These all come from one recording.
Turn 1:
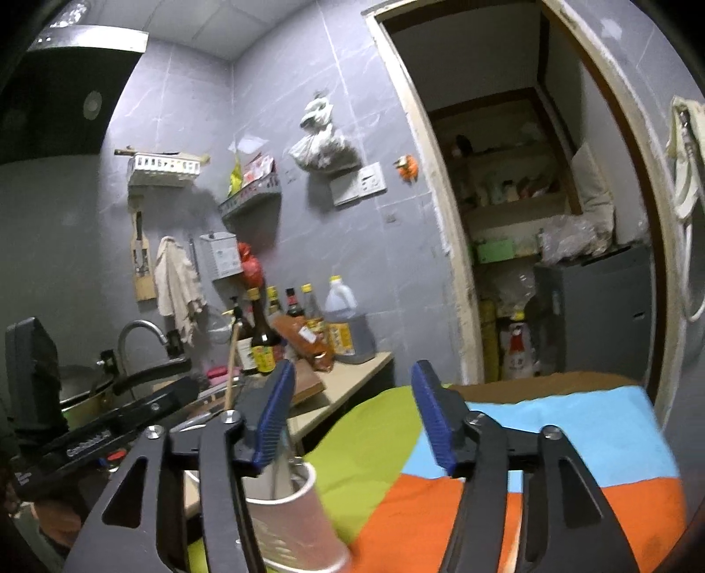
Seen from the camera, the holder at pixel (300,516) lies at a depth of 14cm.
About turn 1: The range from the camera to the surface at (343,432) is 40cm.
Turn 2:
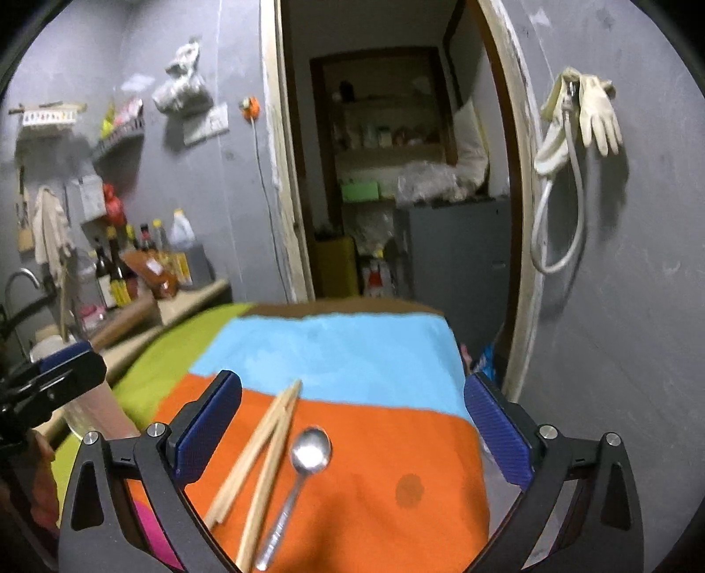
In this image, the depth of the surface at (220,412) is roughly 8cm.
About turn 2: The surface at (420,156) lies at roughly 174cm from the camera.
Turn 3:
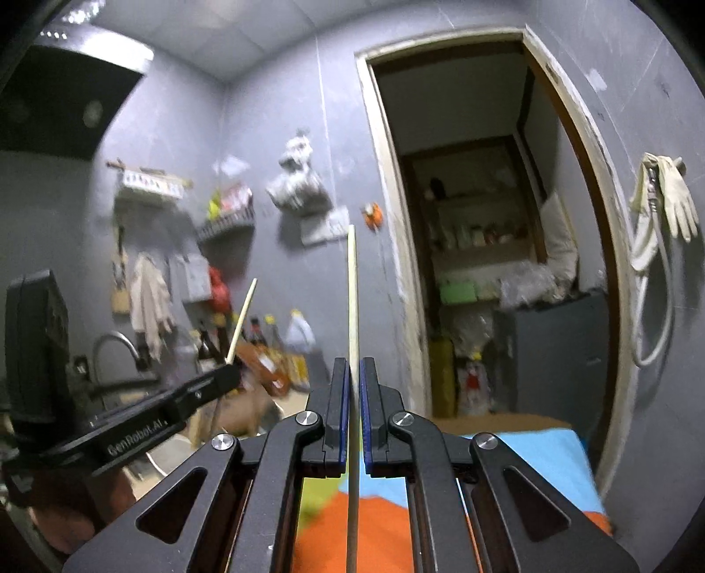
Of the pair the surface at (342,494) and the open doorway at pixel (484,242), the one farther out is the open doorway at pixel (484,242).
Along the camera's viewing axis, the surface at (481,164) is 177cm out.
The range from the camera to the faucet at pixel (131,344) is 50cm.
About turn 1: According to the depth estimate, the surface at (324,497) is 26cm from the camera.
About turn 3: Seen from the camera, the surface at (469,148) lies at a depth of 176cm.
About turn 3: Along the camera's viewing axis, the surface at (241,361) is 81cm out.
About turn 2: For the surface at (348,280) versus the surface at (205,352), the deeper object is the surface at (348,280).
